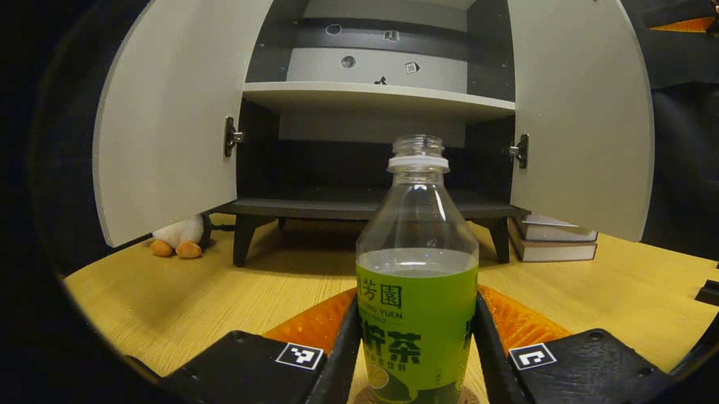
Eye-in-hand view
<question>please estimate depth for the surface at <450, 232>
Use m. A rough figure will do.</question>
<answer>approximately 0.10 m</answer>
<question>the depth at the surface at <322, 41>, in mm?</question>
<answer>approximately 533 mm</answer>
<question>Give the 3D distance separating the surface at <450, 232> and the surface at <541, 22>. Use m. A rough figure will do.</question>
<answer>approximately 0.41 m</answer>
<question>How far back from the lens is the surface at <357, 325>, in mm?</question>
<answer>approximately 119 mm</answer>
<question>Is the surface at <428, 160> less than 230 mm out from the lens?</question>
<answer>yes</answer>
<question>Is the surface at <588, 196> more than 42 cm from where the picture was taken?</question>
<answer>no</answer>
